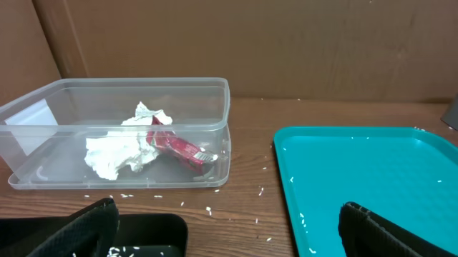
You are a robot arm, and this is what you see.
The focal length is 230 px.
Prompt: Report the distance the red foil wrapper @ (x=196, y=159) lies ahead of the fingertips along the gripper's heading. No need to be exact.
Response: About 19 centimetres.

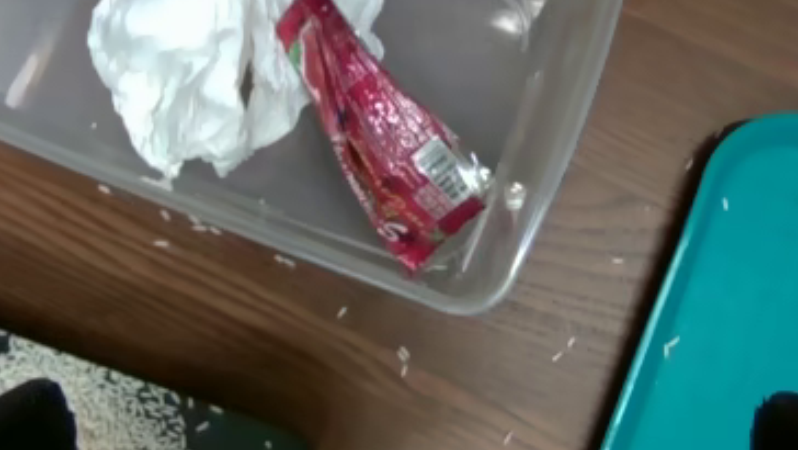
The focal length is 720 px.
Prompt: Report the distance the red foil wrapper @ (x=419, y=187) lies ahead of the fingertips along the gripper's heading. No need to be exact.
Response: About 23 centimetres.

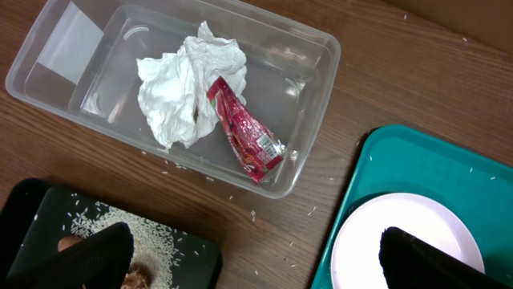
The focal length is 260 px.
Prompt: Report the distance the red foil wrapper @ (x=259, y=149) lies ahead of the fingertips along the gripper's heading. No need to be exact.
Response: About 24 centimetres.

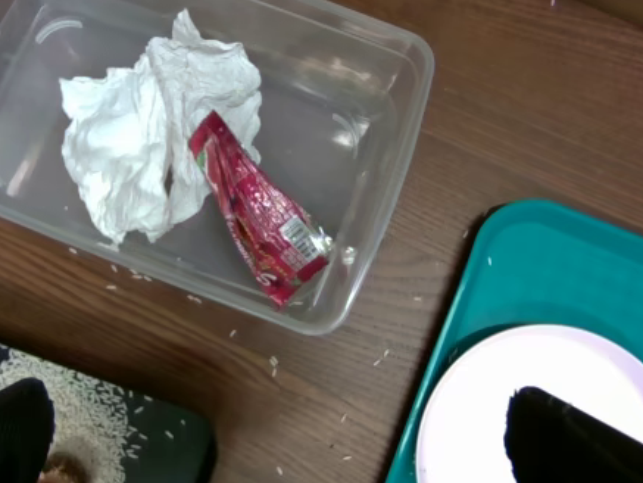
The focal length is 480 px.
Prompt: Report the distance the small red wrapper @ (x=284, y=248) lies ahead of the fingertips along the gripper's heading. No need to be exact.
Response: About 23 centimetres.

